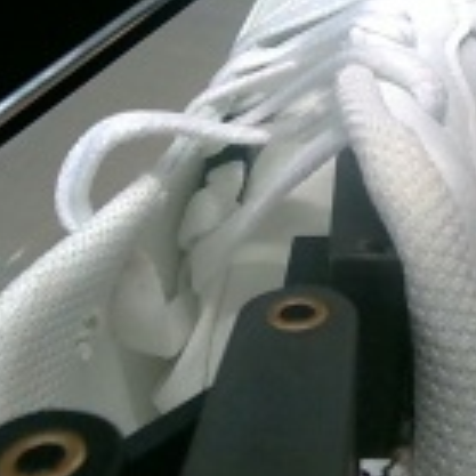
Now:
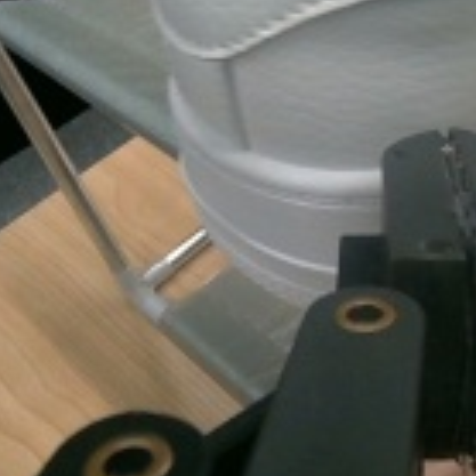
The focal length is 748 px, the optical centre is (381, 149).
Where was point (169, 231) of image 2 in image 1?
hidden
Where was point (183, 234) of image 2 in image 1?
hidden
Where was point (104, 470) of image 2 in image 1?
on the gripper
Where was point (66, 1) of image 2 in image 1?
out of view
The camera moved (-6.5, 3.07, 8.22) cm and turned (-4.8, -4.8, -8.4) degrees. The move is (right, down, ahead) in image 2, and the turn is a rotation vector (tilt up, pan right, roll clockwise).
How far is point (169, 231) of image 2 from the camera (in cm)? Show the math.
Match in image 1: hidden, so can't triangulate
Estimated depth ≈ 42.8 cm
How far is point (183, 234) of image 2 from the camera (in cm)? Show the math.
Match in image 1: hidden, so can't triangulate
Estimated depth ≈ 42.4 cm
